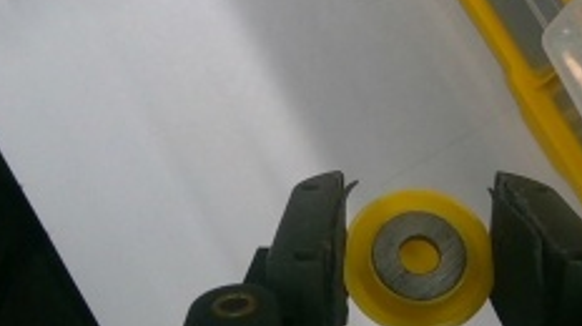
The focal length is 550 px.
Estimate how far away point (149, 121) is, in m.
0.379
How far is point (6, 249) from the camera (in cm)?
43.0
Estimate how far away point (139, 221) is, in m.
0.372
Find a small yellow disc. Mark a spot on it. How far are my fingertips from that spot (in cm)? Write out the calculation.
Where the fingertips would meet: pixel (418, 237), depth ≈ 11.2 cm
Small yellow disc: pixel (445, 304), depth ≈ 8.7 cm
Forward = object depth - fingertip depth = 8.7 - 11.2 = -2.5 cm
Right of the fingertips ≈ 0.2 cm
Down from the fingertips ≈ 0.9 cm
Distance = sqrt(forward^2 + right^2 + down^2) = sqrt((-2.5)^2 + 0.2^2 + 0.9^2) = 2.7 cm
